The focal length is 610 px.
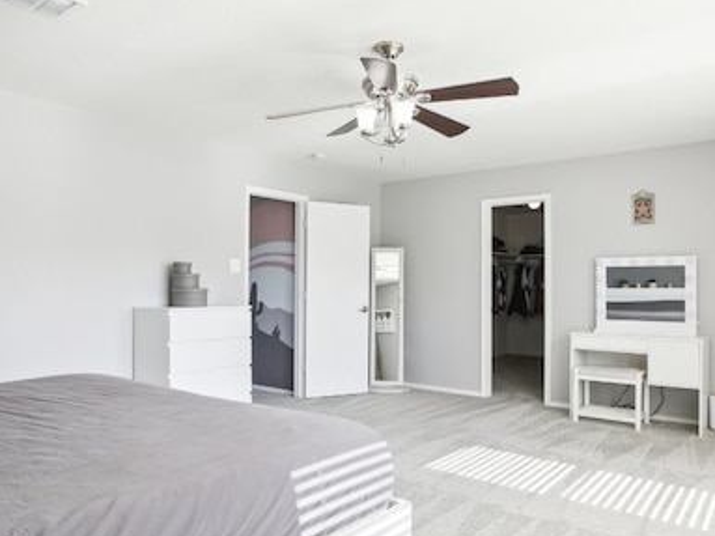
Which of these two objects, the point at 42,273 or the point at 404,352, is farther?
the point at 404,352

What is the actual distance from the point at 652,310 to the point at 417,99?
11.5 ft

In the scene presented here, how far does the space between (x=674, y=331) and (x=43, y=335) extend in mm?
5111

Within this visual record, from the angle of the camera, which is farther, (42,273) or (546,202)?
(546,202)

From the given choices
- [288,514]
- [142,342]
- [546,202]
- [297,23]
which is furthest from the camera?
[546,202]

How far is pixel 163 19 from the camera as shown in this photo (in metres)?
2.93

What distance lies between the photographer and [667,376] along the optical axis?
5.07 meters

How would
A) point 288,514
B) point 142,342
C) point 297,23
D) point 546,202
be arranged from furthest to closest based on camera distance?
point 546,202 > point 142,342 > point 297,23 > point 288,514

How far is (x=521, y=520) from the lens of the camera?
2988 millimetres

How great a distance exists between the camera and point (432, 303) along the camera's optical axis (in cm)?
692

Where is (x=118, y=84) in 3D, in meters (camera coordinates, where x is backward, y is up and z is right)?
(-3.84, 1.15, -1.52)

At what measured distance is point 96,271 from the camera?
4.40 metres

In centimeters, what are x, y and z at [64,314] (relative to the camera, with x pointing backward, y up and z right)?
(-418, -33, -208)

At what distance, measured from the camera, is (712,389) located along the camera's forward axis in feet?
17.3

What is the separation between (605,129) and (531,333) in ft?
16.2

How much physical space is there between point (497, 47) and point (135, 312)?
3.19m

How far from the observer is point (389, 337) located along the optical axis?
22.9 feet

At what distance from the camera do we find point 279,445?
175 centimetres

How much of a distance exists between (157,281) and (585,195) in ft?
13.2

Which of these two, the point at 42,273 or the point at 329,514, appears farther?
the point at 42,273

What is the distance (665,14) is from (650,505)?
97.0 inches

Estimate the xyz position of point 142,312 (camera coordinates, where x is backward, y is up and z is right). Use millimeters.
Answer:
(-4578, -349, -1660)

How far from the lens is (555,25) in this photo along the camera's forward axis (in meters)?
3.06
